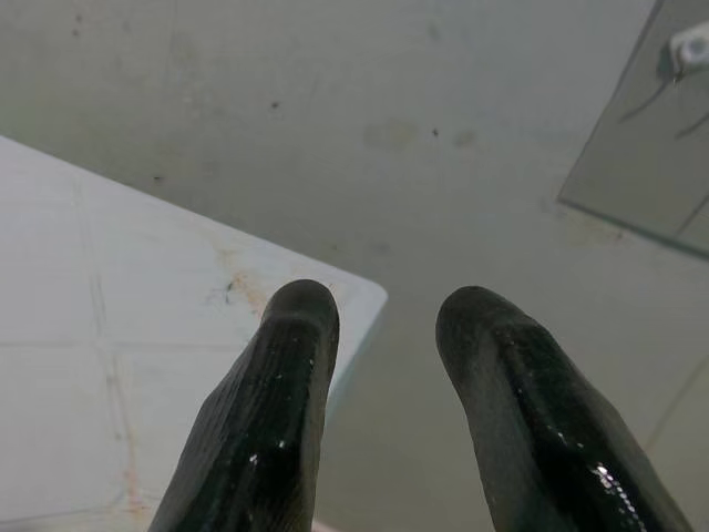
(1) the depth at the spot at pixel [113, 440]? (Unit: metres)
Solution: 0.217 metres.
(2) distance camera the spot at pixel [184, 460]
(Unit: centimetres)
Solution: 6.1 centimetres.
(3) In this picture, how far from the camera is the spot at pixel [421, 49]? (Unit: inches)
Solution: 22.2 inches.
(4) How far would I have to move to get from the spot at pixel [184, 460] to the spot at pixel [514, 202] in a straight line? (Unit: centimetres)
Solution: 58.1 centimetres.
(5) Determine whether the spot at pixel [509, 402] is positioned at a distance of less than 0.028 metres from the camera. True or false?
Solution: False.
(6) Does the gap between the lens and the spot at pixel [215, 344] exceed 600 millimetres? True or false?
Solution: False.
